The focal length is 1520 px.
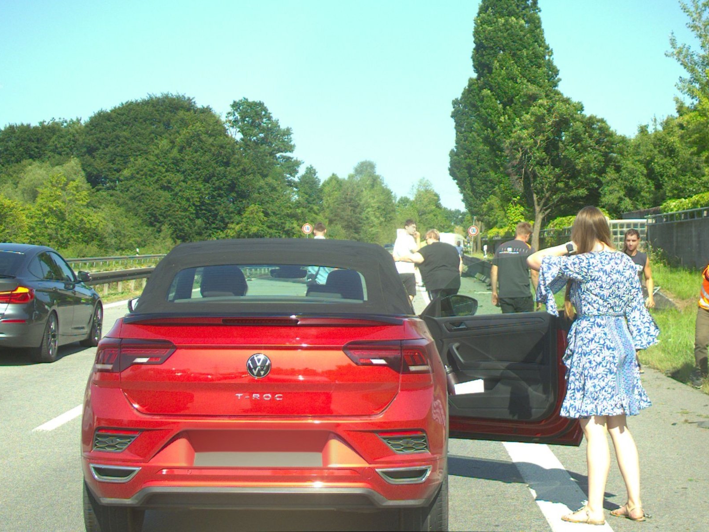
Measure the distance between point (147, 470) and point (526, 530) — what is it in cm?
222

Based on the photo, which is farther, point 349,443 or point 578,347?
point 578,347

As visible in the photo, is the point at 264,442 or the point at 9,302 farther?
the point at 9,302

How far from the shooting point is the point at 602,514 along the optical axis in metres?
8.09

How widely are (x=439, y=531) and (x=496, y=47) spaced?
192 ft

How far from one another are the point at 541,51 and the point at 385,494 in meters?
58.1

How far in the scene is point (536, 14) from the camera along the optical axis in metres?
64.5

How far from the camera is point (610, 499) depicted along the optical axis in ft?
26.5

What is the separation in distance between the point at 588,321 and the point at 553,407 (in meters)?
0.74

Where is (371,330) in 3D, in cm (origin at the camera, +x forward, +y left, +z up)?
(686, -8, -29)

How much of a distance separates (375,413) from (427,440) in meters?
0.28

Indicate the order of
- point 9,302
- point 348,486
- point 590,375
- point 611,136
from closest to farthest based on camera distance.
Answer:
point 348,486, point 590,375, point 9,302, point 611,136

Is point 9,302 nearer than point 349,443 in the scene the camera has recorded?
No

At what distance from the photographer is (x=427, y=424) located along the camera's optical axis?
692 centimetres

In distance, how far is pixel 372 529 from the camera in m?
7.77

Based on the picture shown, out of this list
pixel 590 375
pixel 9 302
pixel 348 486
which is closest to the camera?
pixel 348 486

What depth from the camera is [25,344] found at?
710 inches

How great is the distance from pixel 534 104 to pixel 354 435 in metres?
57.6

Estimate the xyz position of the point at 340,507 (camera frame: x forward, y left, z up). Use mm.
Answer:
(6915, 66, -1093)

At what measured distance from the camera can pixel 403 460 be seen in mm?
6882

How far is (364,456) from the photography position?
6.83 m

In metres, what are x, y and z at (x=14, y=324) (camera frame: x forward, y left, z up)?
(17.90, 3.99, -0.68)

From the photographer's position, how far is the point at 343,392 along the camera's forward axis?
687 cm
